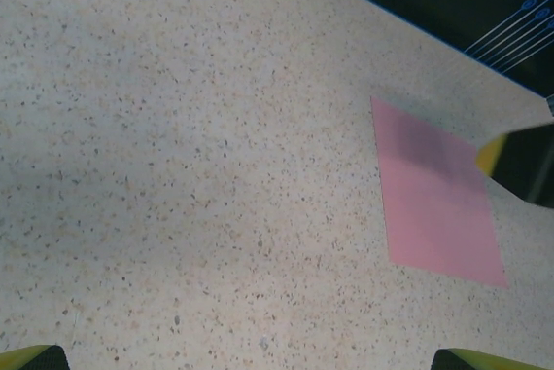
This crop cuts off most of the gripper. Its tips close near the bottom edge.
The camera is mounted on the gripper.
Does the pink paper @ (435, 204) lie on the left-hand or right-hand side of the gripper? right
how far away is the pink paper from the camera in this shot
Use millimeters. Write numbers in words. four hundred twelve millimetres
